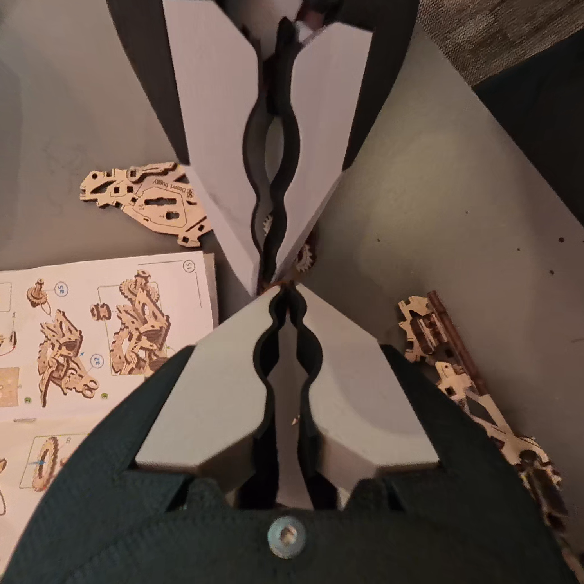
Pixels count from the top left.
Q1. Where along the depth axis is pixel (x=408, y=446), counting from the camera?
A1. 6.4 cm

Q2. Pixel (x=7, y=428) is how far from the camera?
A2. 17.1 cm

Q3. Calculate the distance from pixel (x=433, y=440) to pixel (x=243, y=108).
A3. 10.9 cm

